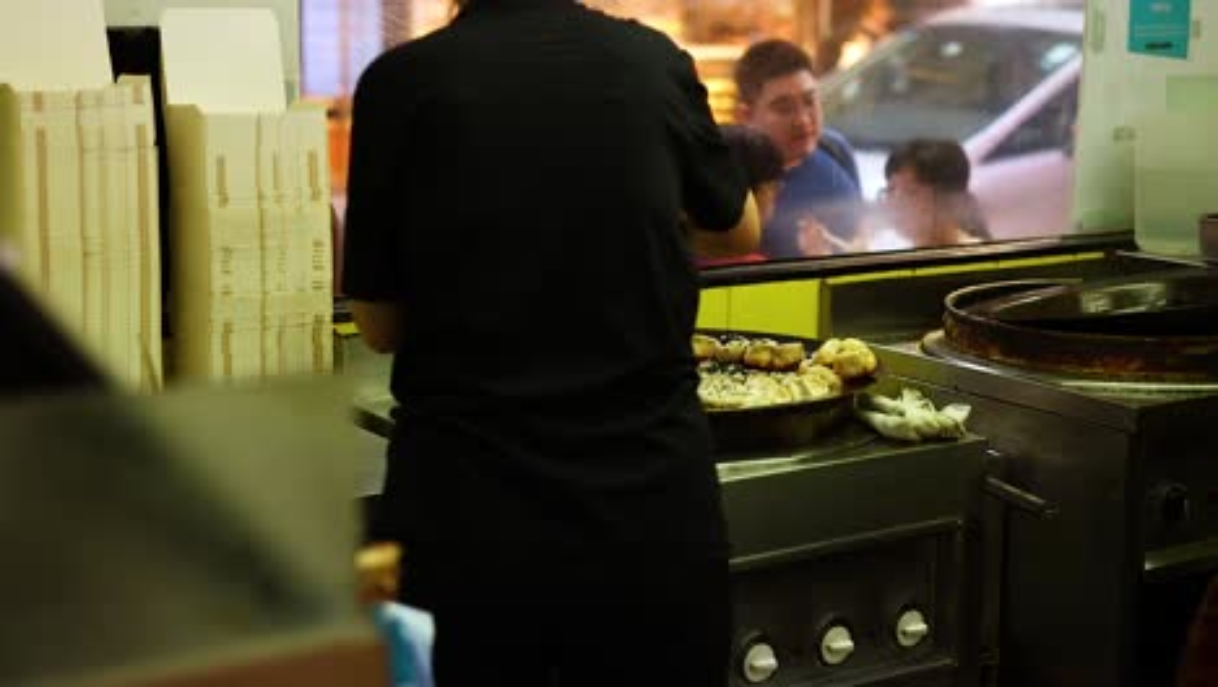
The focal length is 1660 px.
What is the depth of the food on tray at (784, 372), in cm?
278.9
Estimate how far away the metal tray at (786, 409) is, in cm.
255.9
